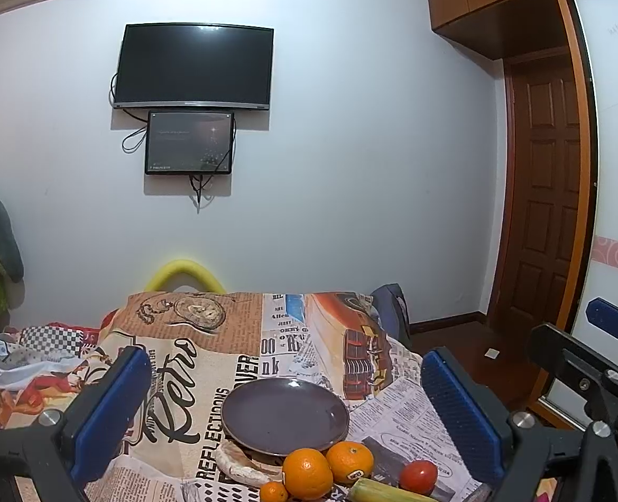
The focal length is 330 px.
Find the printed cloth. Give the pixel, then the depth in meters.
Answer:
(202, 391), 0.497 meters

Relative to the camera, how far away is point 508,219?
198.7 centimetres

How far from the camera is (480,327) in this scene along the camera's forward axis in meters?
2.166

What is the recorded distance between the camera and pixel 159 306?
70.3 centimetres

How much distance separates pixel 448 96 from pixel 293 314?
178.2cm

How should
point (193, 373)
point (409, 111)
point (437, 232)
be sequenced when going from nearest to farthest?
point (193, 373) < point (409, 111) < point (437, 232)

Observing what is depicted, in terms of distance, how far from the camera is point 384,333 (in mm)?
781

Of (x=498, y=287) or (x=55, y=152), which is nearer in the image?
(x=55, y=152)

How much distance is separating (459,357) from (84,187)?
2240mm

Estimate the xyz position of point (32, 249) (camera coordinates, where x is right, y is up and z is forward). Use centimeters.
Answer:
(-133.6, 1.3, 115.8)

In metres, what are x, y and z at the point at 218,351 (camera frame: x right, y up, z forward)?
(-0.186, -0.208, 0.634)

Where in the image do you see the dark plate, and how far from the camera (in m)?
(285,416), 0.458 m

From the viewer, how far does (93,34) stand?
1053 mm

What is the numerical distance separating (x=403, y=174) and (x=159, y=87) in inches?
53.26

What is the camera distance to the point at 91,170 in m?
1.217

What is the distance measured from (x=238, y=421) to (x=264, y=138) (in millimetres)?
1321

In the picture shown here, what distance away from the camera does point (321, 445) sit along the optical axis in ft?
1.284

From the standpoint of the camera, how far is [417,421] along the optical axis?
46.1cm

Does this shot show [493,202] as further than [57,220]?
Yes
